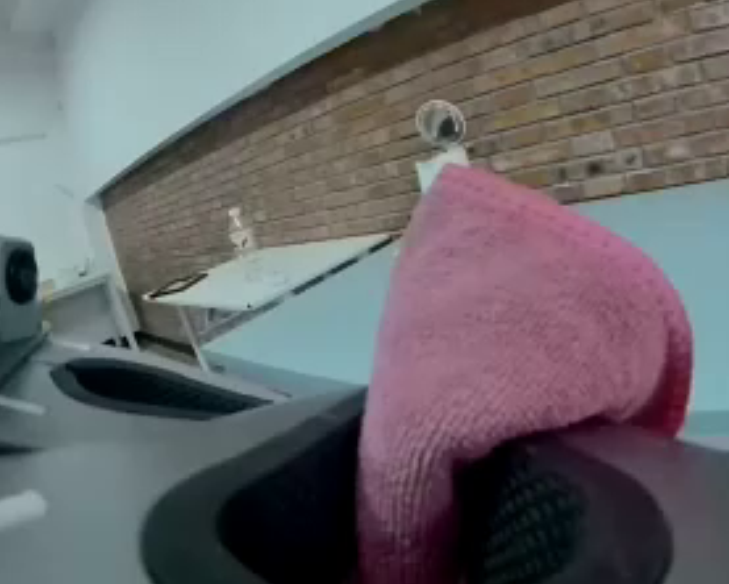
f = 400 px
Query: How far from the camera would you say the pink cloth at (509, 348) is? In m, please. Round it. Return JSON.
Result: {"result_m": 0.08}
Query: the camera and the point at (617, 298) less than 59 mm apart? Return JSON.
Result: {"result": false}
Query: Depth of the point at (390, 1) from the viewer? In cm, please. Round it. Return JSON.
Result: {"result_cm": 87}
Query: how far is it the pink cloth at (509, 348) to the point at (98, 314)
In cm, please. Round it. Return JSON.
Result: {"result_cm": 404}
